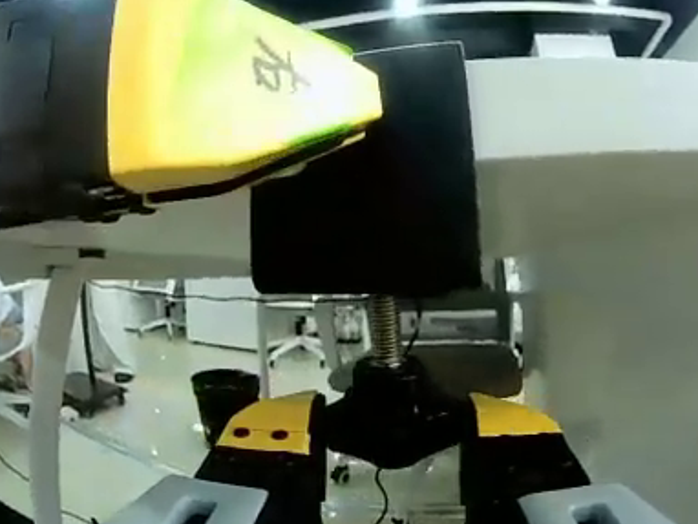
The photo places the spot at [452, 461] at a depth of one hundred nine centimetres.
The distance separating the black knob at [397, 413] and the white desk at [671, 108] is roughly ten centimetres.
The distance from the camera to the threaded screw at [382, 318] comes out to ten centimetres.
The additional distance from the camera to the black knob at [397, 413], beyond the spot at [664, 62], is four centimetres.
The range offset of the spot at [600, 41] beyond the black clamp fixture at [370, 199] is two hundred forty-one centimetres.
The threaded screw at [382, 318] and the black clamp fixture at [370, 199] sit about four centimetres from each other.
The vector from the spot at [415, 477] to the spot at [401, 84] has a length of one hundred twenty centimetres.
